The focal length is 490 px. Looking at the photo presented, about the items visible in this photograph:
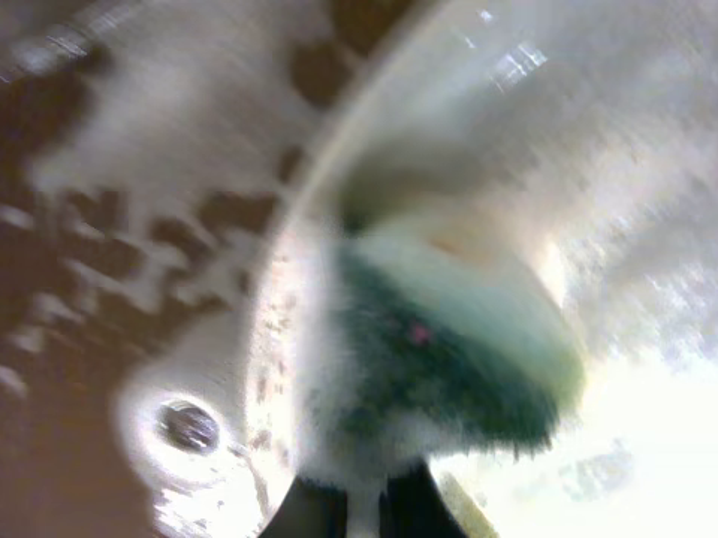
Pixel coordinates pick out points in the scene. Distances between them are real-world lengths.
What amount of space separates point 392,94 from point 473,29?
0.63 inches

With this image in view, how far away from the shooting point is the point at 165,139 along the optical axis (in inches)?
3.65

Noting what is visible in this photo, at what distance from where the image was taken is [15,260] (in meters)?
0.108

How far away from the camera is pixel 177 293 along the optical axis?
0.335ft

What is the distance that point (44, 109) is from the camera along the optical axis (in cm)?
9.6

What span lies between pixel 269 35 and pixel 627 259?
71 mm

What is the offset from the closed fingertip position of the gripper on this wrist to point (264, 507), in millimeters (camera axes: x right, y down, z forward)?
(-23, 22, 19)

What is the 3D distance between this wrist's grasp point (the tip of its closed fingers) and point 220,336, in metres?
0.037

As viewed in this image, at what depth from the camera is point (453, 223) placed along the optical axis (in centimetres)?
8.2

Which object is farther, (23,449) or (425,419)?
(23,449)

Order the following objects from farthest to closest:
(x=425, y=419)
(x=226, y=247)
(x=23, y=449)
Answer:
(x=23, y=449)
(x=226, y=247)
(x=425, y=419)

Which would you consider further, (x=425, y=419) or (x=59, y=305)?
(x=59, y=305)

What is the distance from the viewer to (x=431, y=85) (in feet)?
0.258

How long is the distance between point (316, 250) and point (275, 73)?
0.032 metres

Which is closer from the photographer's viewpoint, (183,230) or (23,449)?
(183,230)

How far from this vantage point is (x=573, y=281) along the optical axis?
0.081 m

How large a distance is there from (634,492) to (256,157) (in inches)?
3.73

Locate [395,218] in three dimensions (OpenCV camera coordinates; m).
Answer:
(0.006, -0.009, 0.084)

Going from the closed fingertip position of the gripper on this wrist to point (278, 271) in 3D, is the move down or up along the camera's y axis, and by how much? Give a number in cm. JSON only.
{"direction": "up", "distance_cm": 3.3}

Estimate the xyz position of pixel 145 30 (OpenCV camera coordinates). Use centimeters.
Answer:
(-3.8, -4.3, 8.7)

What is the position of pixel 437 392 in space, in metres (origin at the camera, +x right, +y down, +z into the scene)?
(0.012, 0.019, 0.075)

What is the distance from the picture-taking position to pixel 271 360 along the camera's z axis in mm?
101

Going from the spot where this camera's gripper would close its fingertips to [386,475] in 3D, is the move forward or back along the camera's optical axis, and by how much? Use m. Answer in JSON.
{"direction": "back", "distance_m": 0.025}

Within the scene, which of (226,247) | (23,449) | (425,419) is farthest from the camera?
(23,449)

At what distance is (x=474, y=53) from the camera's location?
76mm

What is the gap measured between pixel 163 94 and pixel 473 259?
2.51 inches
